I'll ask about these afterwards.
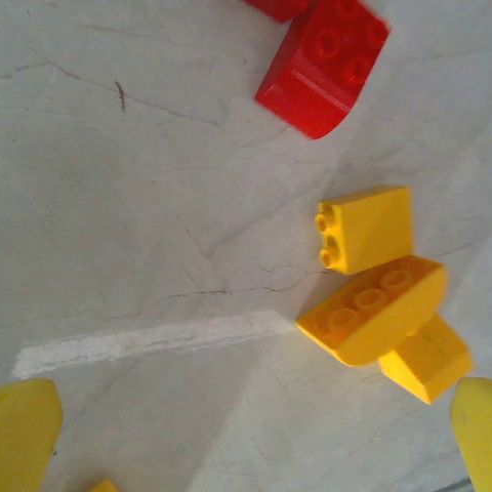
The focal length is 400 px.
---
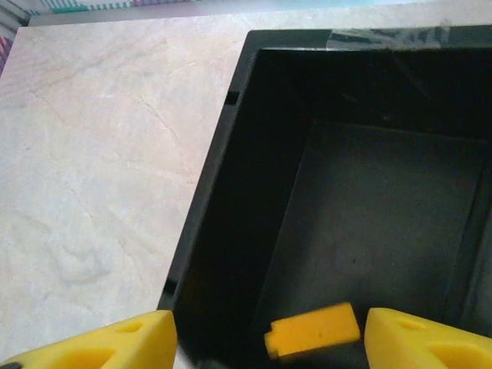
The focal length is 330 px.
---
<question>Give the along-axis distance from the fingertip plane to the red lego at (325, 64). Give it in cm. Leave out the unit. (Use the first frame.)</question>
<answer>9.1</answer>
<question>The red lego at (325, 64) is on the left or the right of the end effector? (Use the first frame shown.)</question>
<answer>right</answer>
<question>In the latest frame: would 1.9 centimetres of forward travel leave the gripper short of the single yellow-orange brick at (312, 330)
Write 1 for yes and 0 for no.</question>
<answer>1</answer>
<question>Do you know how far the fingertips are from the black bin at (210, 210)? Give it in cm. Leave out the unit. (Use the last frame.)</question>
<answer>7.4</answer>
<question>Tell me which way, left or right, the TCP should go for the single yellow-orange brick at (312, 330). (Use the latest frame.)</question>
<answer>right</answer>
